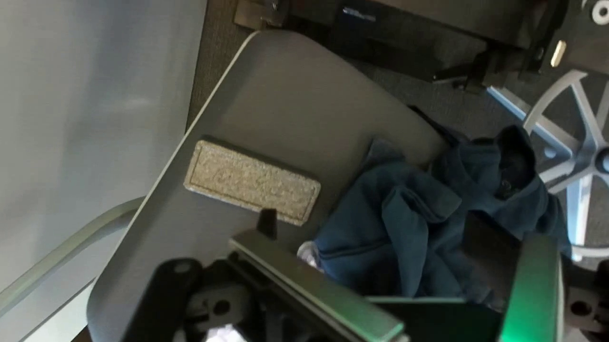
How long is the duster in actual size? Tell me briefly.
12.4 centimeters or so.
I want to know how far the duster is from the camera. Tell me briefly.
Around 33.5 centimeters.
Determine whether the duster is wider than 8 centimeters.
No
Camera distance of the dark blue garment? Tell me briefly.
It's 30.3 centimeters away.
